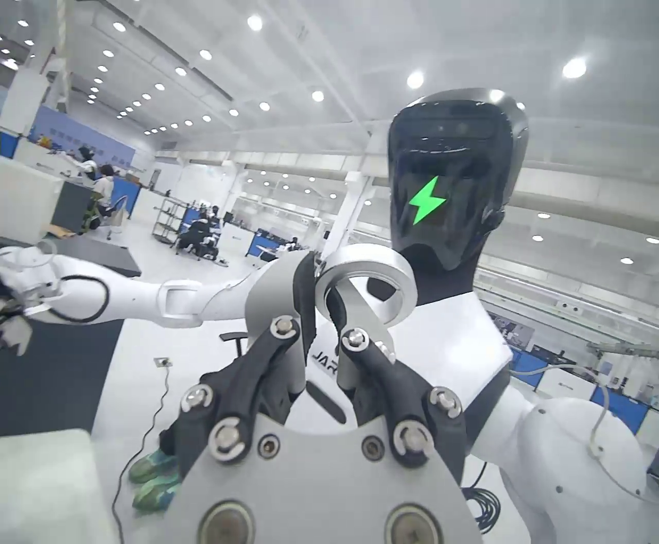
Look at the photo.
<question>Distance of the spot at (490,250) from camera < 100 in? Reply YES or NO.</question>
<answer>NO</answer>
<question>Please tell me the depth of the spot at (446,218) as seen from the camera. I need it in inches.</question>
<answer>The depth is 12.1 in.</answer>
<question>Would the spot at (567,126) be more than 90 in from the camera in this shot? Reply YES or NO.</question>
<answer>YES</answer>
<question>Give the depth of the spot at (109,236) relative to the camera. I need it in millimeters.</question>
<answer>Approximately 3903 mm.</answer>
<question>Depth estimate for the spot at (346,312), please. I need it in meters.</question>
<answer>The depth is 0.105 m.</answer>
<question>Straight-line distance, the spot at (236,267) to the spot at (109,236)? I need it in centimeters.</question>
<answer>I'd say 265.7 cm.</answer>
